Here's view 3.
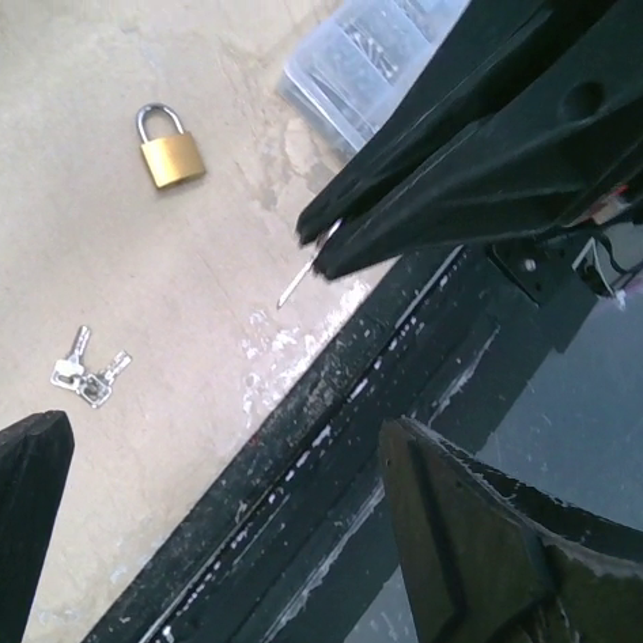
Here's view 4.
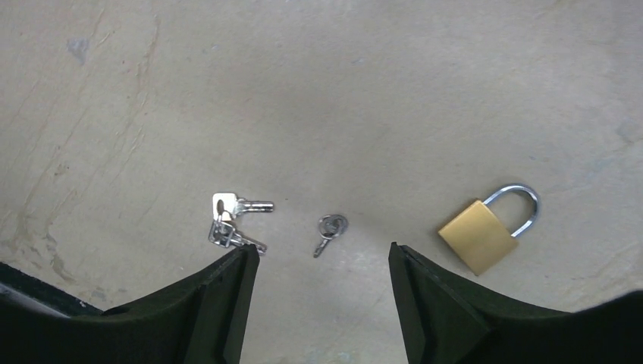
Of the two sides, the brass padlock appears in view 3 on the left.
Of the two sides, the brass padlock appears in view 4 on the right.
